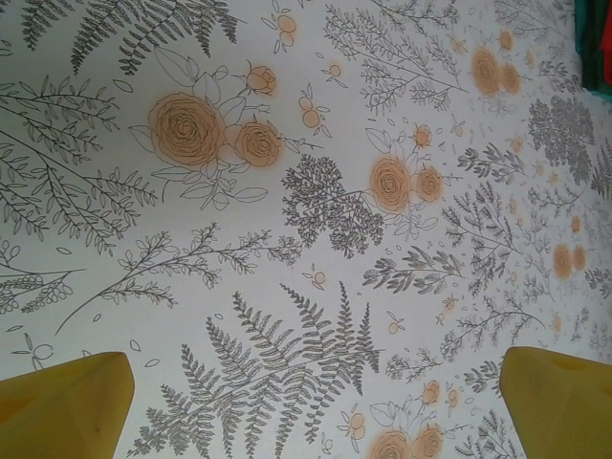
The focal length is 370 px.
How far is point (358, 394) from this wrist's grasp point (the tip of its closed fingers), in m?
0.173

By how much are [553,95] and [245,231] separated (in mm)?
402

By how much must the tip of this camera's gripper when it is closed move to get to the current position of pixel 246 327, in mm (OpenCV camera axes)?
(-37, 20, 115)

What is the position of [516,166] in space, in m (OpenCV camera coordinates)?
(0.205, -0.063, 0.365)

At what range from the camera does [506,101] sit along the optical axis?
0.363 m

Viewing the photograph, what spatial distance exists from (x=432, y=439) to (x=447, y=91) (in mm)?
281

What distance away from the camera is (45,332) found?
16.0 centimetres

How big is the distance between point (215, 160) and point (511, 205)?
0.289 metres

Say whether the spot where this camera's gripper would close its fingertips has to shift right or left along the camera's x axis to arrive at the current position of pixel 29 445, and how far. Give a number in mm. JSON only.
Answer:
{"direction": "left", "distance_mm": 49}

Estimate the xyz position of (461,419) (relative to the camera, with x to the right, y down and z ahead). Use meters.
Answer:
(0.123, 0.154, 0.299)

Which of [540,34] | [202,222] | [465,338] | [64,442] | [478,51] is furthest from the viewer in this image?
[540,34]

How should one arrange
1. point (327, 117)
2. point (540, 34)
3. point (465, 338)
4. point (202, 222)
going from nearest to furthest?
point (202, 222) < point (327, 117) < point (465, 338) < point (540, 34)

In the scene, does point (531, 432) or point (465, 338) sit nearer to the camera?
point (531, 432)

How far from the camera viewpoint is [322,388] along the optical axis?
23.2 centimetres

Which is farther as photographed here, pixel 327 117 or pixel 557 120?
pixel 557 120

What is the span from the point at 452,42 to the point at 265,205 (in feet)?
0.778

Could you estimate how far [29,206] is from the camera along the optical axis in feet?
0.524

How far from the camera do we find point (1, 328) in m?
0.153

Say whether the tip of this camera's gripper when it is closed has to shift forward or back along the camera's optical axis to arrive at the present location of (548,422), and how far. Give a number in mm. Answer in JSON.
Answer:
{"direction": "back", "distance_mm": 17}

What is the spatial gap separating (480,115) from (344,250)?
200mm

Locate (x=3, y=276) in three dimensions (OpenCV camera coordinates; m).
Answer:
(-0.128, 0.019, 0.154)

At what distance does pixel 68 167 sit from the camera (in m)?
0.168

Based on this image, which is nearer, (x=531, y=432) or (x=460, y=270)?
(x=531, y=432)

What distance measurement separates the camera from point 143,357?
18.0cm

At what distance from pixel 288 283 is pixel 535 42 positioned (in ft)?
1.291

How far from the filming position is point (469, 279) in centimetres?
31.5

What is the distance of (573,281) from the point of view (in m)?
0.413
